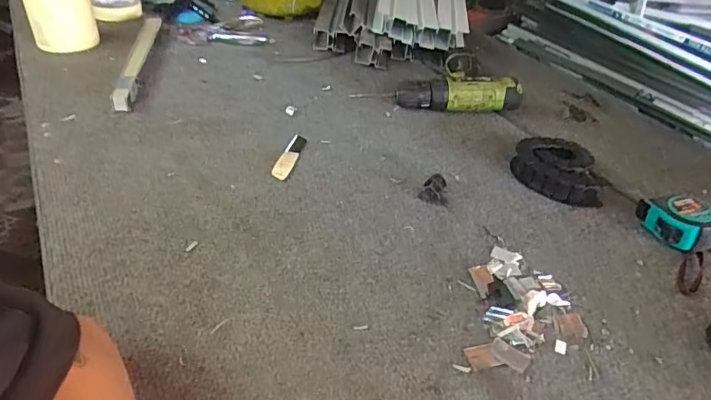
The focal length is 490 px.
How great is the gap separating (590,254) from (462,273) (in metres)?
0.15

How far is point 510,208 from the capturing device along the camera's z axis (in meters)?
0.56

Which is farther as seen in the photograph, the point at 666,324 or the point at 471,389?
the point at 666,324

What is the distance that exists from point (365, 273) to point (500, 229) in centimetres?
16.6

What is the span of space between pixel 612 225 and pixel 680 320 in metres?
0.13

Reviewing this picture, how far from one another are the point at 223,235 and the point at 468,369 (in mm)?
261

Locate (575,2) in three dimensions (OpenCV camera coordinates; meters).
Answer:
(0.909, -0.815, 2.044)

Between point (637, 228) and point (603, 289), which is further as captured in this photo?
point (637, 228)

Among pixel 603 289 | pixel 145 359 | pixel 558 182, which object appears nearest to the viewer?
pixel 145 359

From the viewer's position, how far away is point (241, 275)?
44.8 cm

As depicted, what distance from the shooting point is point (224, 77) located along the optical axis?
0.76 meters

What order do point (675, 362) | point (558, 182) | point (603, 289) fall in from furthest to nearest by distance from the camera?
point (558, 182) > point (603, 289) > point (675, 362)

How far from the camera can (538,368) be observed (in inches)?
15.67

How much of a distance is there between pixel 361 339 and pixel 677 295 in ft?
1.03

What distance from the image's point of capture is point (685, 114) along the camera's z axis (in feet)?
4.53

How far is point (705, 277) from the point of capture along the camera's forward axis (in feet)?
1.63

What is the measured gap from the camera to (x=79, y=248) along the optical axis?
1.485 feet

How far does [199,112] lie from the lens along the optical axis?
68.0cm

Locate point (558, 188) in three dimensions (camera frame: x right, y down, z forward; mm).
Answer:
(242, -14, 590)

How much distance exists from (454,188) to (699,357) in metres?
0.28

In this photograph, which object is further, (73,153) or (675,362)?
(73,153)

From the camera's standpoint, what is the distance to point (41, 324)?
0.969 ft

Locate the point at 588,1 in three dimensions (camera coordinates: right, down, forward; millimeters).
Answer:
(980, -832, 2080)
